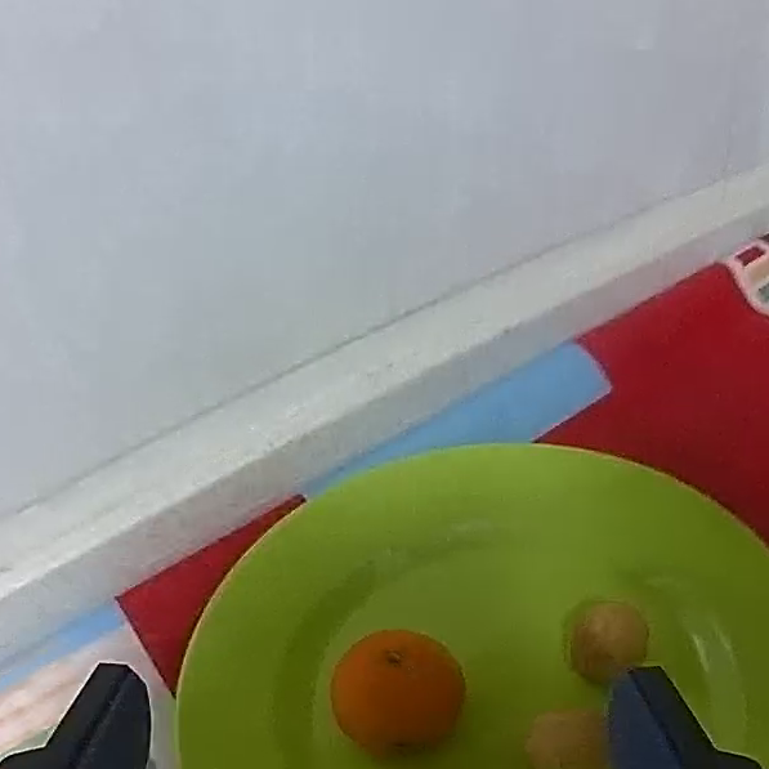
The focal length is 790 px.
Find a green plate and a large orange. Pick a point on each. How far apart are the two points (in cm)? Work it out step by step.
Green plate: pixel (477, 549), depth: about 29.8 cm
Large orange: pixel (398, 688), depth: about 22.7 cm
Difference across the image: about 4.6 cm
Depth difference = 29.8 - 22.7 = 7.1 cm
Total distance = sqrt(difference across the image^2 + depth difference^2) = sqrt(4.6^2 + 7.1^2) = 8.5 cm
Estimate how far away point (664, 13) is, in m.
0.317
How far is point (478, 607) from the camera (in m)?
0.280
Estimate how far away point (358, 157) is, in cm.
27.2
